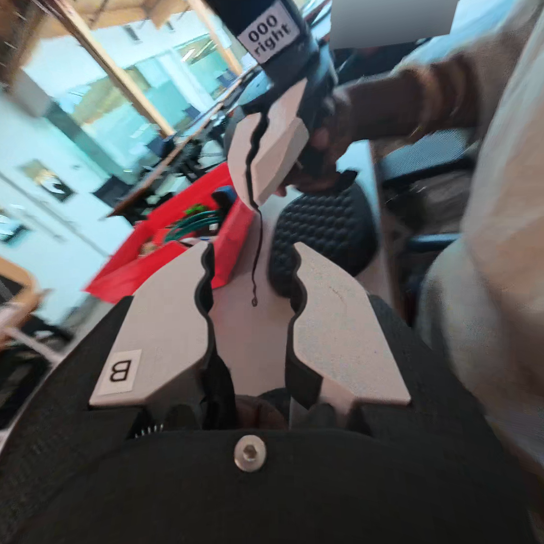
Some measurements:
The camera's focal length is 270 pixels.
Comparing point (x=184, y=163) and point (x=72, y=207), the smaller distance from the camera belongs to point (x=184, y=163).
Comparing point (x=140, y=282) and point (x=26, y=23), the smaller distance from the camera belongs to point (x=140, y=282).
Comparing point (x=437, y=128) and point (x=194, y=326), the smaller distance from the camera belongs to point (x=194, y=326).
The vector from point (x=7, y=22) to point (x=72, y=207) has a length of 2.6 meters.
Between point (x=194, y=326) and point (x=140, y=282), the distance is 0.4 meters.
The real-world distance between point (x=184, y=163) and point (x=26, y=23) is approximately 3.1 meters.
